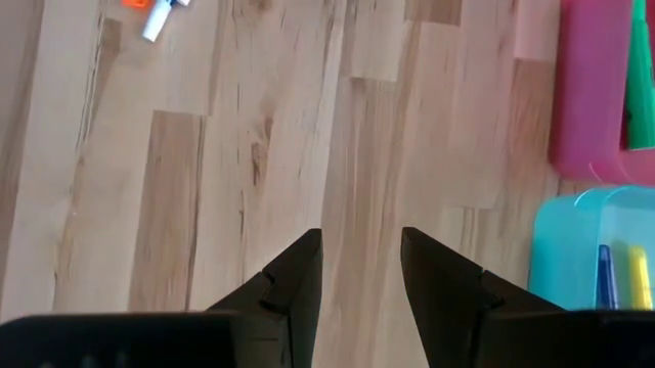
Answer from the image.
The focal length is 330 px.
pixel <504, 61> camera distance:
25.2cm
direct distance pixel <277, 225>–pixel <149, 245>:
9.4cm
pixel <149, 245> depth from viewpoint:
23.8cm
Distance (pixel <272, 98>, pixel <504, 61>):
17.8cm
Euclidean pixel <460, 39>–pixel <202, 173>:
21.8cm
